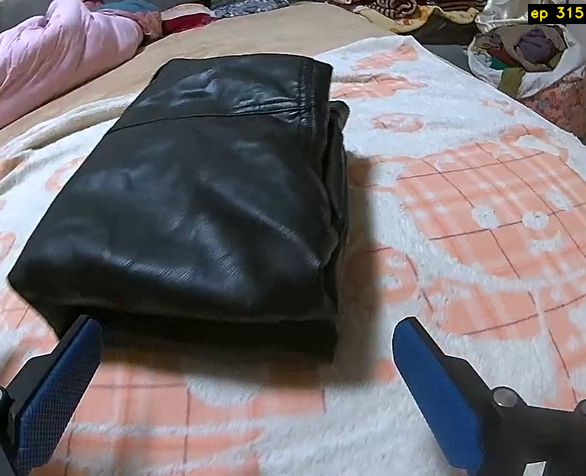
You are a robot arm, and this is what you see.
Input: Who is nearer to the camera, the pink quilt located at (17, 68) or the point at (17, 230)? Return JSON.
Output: {"result": "point at (17, 230)"}
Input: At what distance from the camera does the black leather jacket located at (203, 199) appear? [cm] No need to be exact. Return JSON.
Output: {"result_cm": 18}
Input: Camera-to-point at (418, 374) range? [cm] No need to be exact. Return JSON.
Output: {"result_cm": 10}
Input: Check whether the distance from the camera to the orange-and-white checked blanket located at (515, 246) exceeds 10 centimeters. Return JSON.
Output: {"result": true}
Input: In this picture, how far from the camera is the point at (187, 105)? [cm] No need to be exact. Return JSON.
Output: {"result_cm": 27}
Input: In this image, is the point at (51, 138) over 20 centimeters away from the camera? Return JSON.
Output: {"result": true}
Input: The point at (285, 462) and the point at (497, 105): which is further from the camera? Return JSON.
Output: {"result": "point at (497, 105)"}
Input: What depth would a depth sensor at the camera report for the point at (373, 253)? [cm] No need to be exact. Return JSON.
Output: {"result_cm": 25}
